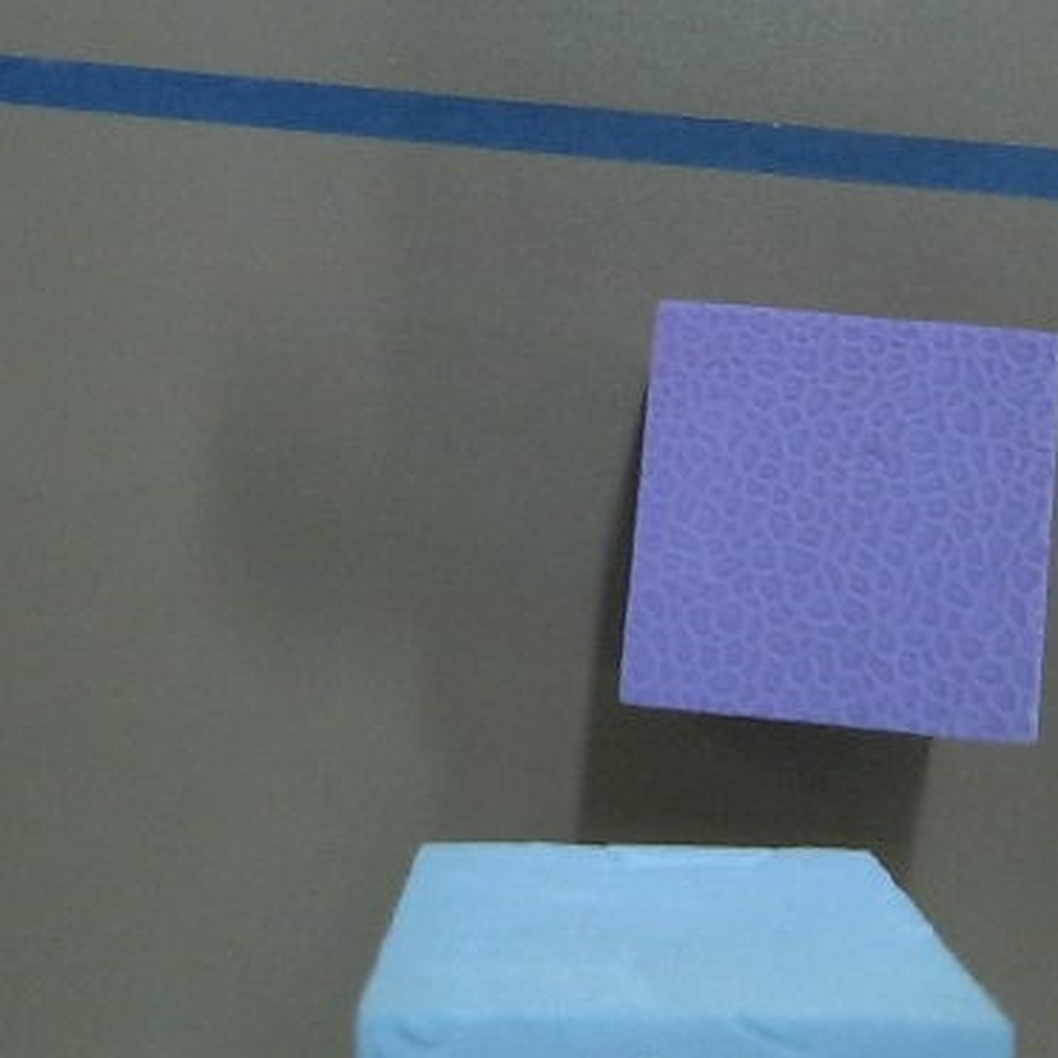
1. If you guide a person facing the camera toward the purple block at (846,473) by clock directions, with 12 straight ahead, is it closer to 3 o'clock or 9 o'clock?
9 o'clock
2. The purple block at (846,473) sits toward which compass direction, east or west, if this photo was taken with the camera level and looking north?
east
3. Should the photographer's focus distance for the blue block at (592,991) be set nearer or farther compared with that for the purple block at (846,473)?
nearer
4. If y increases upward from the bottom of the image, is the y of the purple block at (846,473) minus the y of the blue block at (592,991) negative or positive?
positive
